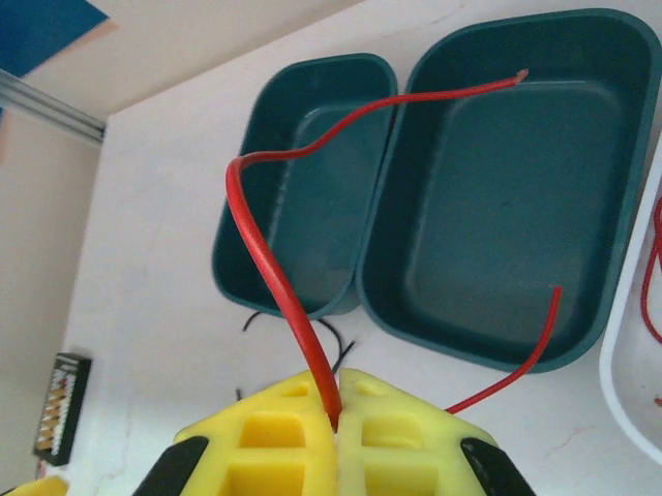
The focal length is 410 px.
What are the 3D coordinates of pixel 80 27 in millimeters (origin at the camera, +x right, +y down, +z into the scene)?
(-331, -294, 536)

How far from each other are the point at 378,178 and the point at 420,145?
0.182 feet

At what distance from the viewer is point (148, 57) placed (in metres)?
0.584

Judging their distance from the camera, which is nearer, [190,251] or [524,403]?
[524,403]

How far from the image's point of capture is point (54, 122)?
2.316ft

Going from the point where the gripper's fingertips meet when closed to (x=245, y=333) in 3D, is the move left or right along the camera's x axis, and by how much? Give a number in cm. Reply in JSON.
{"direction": "left", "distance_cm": 9.2}

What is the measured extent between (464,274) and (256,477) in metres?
0.296

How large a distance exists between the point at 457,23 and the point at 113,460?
640 millimetres

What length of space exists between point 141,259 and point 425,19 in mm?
474

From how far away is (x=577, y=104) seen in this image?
31.1cm

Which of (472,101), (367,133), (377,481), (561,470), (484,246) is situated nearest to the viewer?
(377,481)

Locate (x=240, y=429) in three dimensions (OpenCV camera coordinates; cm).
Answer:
(-1.5, 3.0, 6.7)

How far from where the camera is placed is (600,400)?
0.874 ft

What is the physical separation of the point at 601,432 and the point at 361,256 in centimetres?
19.7

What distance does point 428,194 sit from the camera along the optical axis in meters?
0.360

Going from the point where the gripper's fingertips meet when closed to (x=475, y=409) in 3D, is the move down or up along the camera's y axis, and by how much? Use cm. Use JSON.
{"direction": "down", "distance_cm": 8.8}

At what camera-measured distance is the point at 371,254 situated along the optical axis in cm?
31.5

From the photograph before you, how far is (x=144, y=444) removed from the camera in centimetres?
48.7

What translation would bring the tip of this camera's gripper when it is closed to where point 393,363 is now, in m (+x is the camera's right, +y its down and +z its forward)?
(0.054, 0.065, 0.253)

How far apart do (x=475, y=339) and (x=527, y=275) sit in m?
0.062

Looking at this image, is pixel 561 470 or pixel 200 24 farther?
pixel 200 24

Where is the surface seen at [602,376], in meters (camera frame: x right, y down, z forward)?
(0.148, 0.069, 0.217)

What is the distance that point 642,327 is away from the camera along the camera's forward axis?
0.858 ft

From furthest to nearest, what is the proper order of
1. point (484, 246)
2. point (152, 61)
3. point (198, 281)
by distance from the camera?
point (152, 61) → point (198, 281) → point (484, 246)

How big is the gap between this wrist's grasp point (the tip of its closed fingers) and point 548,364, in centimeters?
18.8

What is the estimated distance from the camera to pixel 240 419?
0.070 meters

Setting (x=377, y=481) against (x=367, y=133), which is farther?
(x=367, y=133)
